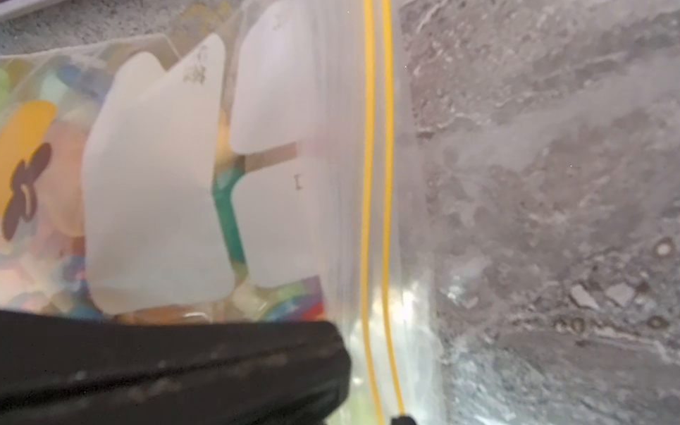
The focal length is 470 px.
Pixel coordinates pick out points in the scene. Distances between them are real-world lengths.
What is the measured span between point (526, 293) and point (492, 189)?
24 mm

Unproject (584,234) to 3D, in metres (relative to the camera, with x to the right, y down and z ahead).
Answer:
(0.052, 0.004, 0.100)

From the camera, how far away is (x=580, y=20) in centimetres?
9.1

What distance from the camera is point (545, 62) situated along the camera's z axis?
9.5cm

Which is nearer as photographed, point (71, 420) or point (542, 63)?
point (71, 420)

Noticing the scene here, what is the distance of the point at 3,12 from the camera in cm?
14.2

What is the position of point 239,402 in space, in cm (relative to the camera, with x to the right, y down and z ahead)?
(-1.4, 2.5, 7.0)

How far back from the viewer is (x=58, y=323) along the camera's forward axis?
0.218 feet

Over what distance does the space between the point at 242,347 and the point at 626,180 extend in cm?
8.0

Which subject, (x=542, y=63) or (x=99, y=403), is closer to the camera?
(x=99, y=403)

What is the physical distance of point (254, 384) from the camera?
0.072 meters

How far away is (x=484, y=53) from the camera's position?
10.0 cm

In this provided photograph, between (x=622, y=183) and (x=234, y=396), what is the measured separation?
3.24 inches

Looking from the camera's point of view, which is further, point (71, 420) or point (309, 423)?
point (309, 423)

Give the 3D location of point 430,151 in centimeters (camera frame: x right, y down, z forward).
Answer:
(2.1, -1.4, 11.1)

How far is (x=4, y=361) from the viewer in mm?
60

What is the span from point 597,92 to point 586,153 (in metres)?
0.012

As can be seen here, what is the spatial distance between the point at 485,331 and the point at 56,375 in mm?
89

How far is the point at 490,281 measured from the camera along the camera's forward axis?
0.112 m

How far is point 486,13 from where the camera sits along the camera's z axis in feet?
0.321
